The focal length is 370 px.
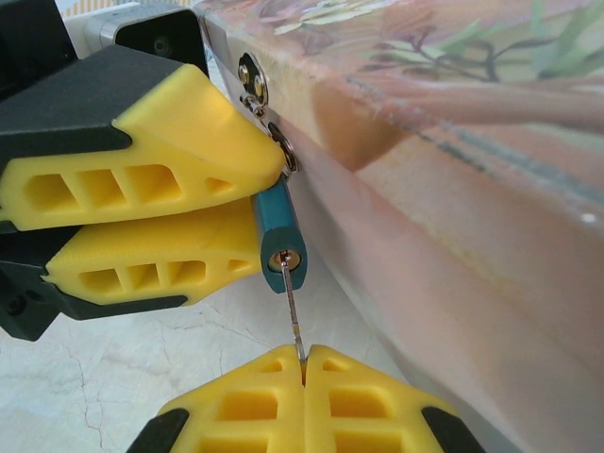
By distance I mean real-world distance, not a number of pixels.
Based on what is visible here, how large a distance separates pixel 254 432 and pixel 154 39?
15.2 centimetres

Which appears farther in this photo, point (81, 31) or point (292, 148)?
point (81, 31)

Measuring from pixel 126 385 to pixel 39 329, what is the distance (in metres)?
0.105

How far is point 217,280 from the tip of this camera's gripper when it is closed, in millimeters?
36

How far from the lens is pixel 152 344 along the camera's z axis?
223 mm

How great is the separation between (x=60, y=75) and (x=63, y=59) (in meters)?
0.032

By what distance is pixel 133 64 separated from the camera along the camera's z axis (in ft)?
0.324

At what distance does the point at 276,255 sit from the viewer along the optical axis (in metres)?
0.089

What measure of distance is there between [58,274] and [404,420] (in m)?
0.093

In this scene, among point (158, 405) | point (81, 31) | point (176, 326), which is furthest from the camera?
point (176, 326)

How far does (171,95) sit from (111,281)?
2.25 inches

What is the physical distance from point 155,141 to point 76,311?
0.214ft

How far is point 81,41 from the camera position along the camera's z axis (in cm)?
14.9

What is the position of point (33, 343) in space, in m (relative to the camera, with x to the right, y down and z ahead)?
(-0.207, 0.091, 0.287)

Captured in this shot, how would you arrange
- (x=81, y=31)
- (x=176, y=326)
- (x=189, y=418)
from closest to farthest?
(x=189, y=418) < (x=81, y=31) < (x=176, y=326)

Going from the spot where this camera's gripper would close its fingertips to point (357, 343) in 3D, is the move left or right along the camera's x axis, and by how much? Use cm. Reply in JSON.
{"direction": "right", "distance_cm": 2.5}

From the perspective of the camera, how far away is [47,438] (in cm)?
21.2

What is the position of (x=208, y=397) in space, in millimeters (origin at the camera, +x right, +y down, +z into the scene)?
(-16, 31, 68)

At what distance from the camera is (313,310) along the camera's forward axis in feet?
0.606

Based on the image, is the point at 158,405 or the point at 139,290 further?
the point at 158,405

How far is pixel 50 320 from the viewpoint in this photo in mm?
124

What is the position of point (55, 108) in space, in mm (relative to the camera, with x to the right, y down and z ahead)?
(-53, -26, 80)

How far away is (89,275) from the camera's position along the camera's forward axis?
10.5 cm

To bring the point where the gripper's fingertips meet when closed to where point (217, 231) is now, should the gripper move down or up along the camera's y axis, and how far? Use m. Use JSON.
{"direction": "up", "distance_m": 0.034}

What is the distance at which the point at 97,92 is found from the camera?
86 mm

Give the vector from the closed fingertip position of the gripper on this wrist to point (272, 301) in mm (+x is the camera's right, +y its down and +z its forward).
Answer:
(-15, 5, 108)

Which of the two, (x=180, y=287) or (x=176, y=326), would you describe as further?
(x=176, y=326)
